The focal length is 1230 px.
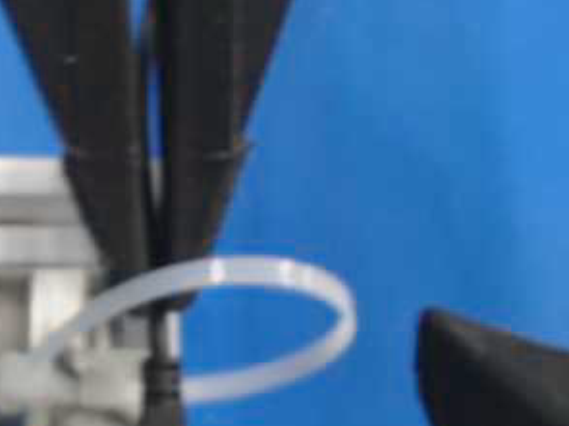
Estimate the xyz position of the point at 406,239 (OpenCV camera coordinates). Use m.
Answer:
(0.029, 0.007, 0.299)

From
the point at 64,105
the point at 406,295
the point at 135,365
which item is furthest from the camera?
the point at 406,295

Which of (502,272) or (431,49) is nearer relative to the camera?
(502,272)

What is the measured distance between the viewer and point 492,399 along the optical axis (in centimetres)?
12.7

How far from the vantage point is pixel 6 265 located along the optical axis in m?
0.241

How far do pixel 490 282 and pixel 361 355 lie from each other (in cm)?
3.9

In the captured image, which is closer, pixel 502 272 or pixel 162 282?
pixel 162 282

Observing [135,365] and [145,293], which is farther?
[135,365]

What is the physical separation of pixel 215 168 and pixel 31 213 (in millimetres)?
69

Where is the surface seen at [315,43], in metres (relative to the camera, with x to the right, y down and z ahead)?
(0.008, -0.045, 0.335)

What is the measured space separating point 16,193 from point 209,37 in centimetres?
8.4

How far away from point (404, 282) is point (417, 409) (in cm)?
3.4

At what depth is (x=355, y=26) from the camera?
34.1 cm

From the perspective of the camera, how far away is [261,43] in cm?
19.1

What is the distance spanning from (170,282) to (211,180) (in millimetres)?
19

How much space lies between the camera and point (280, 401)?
266mm

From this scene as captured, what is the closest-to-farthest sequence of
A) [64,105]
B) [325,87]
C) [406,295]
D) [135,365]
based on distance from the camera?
[64,105], [135,365], [406,295], [325,87]

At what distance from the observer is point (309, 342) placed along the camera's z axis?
27.7 cm

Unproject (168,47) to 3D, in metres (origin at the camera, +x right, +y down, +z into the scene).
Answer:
(-0.018, -0.026, 0.192)

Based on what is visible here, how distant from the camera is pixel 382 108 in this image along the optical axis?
32.4 centimetres

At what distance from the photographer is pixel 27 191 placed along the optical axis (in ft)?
0.833

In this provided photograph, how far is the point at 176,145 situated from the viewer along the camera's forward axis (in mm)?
196

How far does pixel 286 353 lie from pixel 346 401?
17 millimetres
